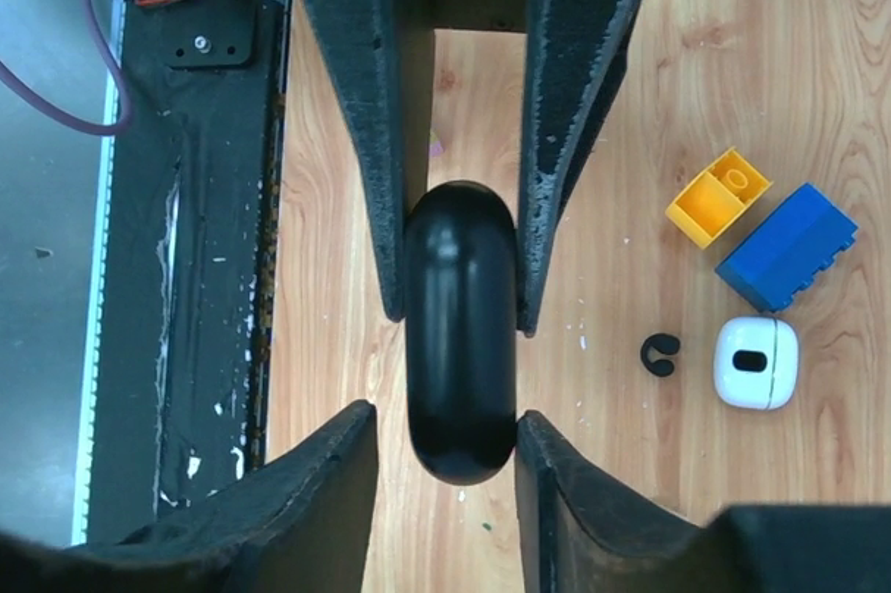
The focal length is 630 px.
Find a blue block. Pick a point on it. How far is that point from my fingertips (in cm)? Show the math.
Where the fingertips would meet: at (444, 419), depth ≈ 14.9 cm
Blue block: at (788, 250), depth ≈ 35.3 cm
Ahead = object depth - fingertip depth = 35.3 - 14.9 = 20.4 cm
Right of the fingertips ≈ 18.6 cm
Down from the fingertips ≈ -7.0 cm
Straight-line distance = √(ahead² + right² + down²) = √(20.4² + 18.6² + (-7.0)²) = 28.5 cm
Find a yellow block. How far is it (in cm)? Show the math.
Location: (724, 191)
Opposite edges: (683, 230), (750, 164)
Span in pixels = √((750 - 683)² + (230 - 164)²) = 94 px
Physical span ≈ 5.6 cm
Distance = focal length × physical span / span in pixels = 630 × 5.6 / 94 = 37.5 cm
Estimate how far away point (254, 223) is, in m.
0.442
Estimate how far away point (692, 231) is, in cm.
35.7
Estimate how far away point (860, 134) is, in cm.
38.1
